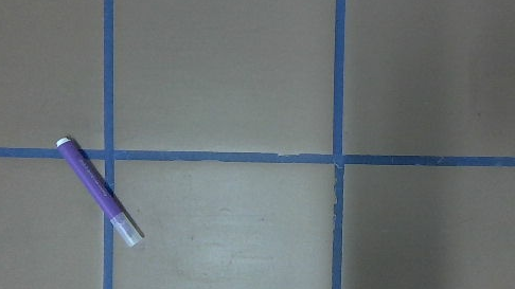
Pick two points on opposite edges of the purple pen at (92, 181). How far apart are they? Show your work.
Actual size ≈ 13.5 cm
Edge pixels: (62, 139), (137, 243)
Size in pixels = √((137 − 62)² + (243 − 139)²) = 128 px
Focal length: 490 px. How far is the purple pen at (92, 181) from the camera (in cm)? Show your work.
Depth = focal length × actual size / size in pixels = 490 × 13.5 / 128 = 51.7 cm
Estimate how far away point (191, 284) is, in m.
0.522
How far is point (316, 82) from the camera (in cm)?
51.2
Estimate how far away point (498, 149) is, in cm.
50.8
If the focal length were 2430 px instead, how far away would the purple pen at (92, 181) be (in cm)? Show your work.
Depth = focal length × actual size / size in pixels = 2430 × 13.5 / 128 = 256.3 cm
